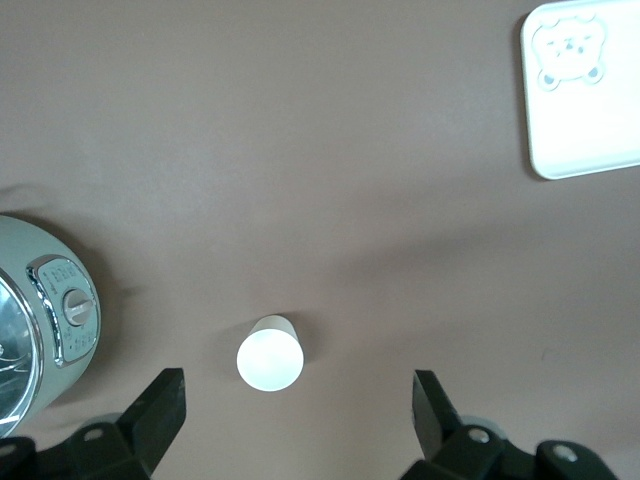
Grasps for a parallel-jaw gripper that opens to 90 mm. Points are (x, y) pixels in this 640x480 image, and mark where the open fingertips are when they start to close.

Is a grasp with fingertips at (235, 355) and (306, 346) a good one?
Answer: Yes

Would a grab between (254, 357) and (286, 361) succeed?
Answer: No

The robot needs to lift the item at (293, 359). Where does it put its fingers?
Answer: [[234, 346], [307, 353]]

